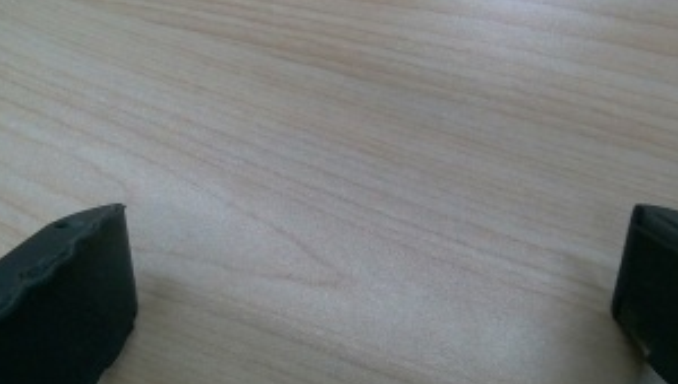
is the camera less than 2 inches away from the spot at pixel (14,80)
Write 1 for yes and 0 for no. 0
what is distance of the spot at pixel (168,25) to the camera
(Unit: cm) Somewhere near 13.0 centimetres.
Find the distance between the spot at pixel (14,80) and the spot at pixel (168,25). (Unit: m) Roughly 0.041 metres.
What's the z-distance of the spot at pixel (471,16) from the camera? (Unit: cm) The spot at pixel (471,16) sits about 13.2 centimetres away.
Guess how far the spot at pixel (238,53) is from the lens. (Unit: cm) I'd estimate 12.6 centimetres.
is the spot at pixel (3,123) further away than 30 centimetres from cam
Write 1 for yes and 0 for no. 0
